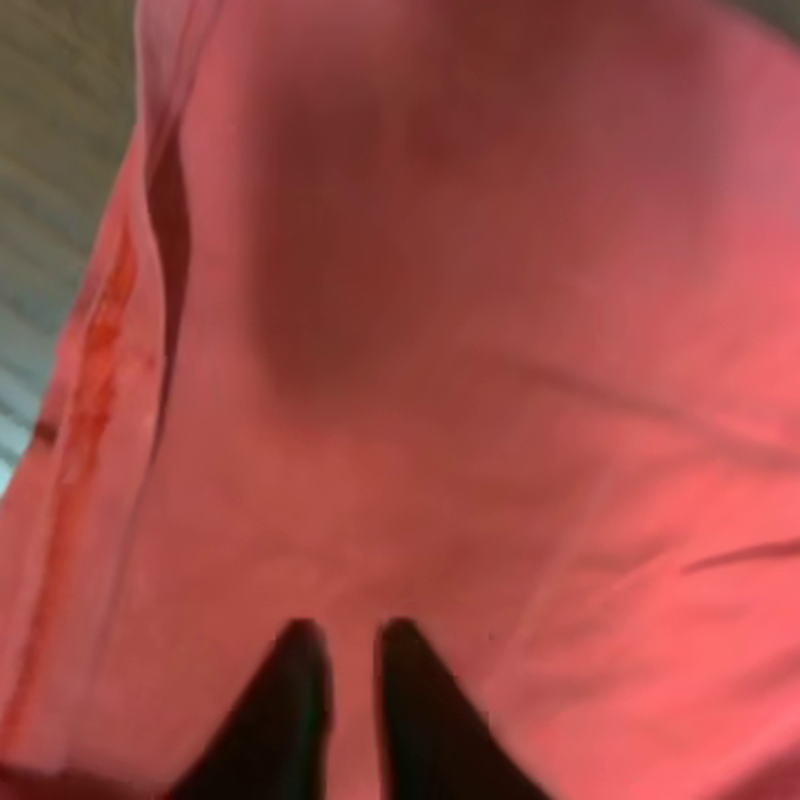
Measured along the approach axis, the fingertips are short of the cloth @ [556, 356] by 10.4 cm.
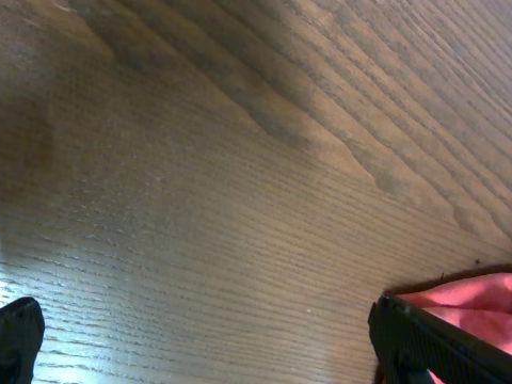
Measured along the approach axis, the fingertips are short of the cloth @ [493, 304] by 12.3 cm.
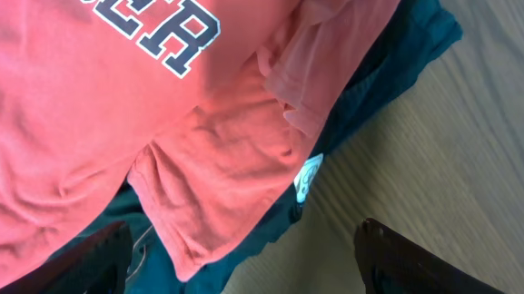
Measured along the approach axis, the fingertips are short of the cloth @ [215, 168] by 11.3 cm.
